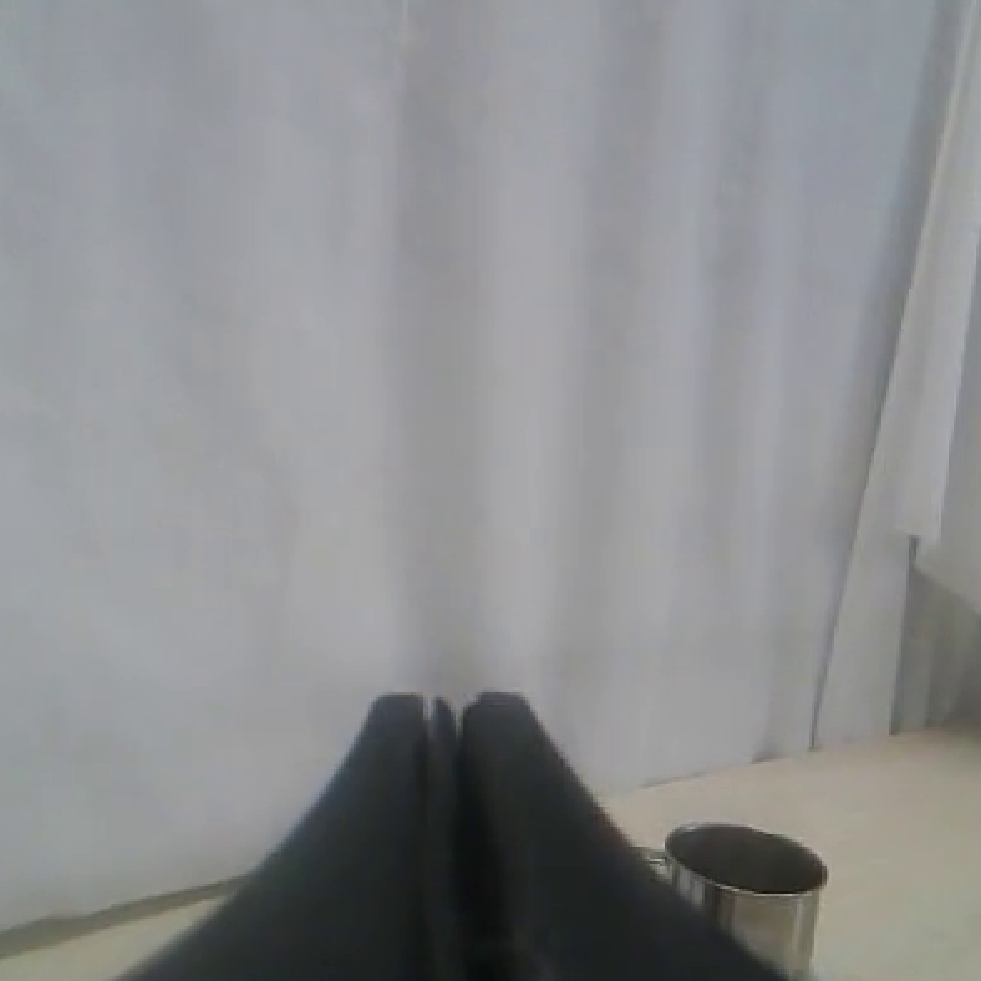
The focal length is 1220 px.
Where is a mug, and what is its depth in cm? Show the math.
Location: (755, 880)
Endpoints: (681, 827), (815, 926)
Apparent span = sqrt((815 - 681)^2 + (926 - 827)^2) = 167 px
Actual span: about 8.6 cm
Distance from the camera = focal length * actual span / apparent span = 1220 * 8.6 / 167 = 62.8 cm
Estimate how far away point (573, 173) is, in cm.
79.0
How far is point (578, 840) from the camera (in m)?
0.087
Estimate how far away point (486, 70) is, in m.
0.739
